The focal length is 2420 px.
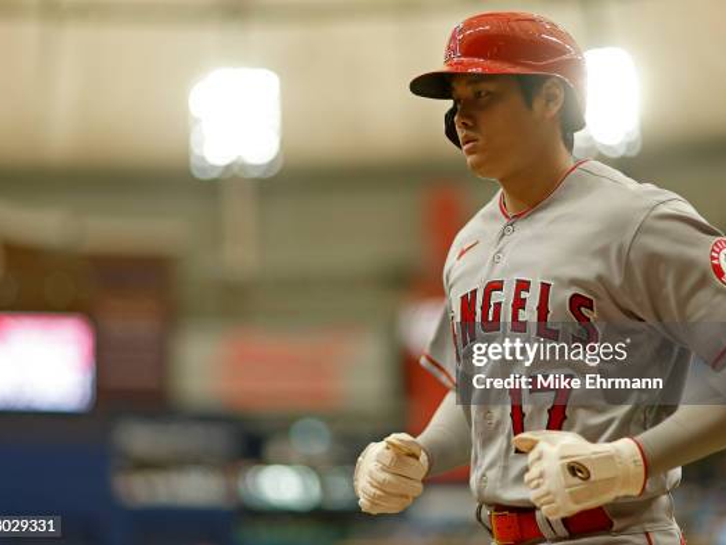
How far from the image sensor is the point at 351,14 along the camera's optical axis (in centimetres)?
4519

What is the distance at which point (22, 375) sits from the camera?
17.6m

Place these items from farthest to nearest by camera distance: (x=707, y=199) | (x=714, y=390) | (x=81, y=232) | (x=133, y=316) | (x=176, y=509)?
(x=707, y=199), (x=81, y=232), (x=133, y=316), (x=176, y=509), (x=714, y=390)

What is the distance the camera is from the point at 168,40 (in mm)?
45339

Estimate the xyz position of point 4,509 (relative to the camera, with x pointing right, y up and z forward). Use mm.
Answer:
(-1306, -864, 8814)

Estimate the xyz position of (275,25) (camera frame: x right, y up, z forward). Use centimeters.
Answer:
(-165, 464, 4542)

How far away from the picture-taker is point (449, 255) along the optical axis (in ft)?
18.6

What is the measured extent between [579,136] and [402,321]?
4261 millimetres

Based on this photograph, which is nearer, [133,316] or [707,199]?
[133,316]

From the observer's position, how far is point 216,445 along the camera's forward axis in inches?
732

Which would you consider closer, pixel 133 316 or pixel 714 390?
pixel 714 390

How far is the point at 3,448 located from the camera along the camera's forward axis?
1119 centimetres

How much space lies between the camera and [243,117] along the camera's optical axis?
44.3 metres

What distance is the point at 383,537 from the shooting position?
24.8m

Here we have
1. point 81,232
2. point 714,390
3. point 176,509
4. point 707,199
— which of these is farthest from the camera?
point 707,199

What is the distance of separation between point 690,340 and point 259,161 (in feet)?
132

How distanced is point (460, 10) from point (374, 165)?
3.55 metres

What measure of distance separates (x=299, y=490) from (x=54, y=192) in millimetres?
21887

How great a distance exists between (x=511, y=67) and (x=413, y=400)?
2779cm

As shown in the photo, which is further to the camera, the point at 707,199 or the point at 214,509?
the point at 707,199

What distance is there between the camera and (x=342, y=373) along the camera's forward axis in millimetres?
41535

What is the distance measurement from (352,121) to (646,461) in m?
41.4

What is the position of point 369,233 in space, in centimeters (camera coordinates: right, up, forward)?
(12, 75, 4659)
